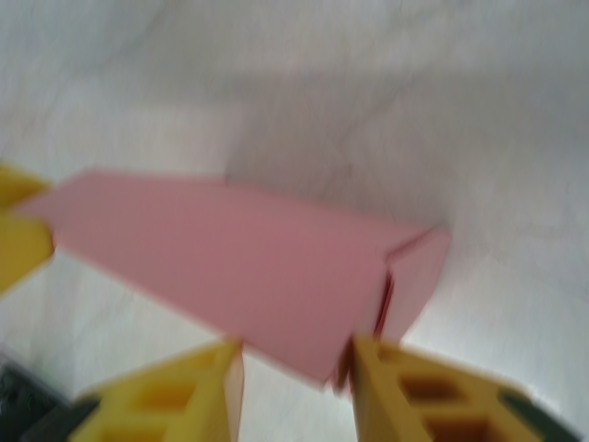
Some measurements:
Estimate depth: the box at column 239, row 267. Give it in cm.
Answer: roughly 10.7 cm
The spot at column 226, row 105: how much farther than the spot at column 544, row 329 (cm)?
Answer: roughly 8.5 cm
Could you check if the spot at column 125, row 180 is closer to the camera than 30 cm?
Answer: yes
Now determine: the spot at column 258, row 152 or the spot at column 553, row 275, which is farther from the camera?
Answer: the spot at column 258, row 152
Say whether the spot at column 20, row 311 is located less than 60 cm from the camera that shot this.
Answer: yes
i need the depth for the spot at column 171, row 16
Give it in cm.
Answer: roughly 27.2 cm
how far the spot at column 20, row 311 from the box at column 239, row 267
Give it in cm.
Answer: roughly 49.0 cm
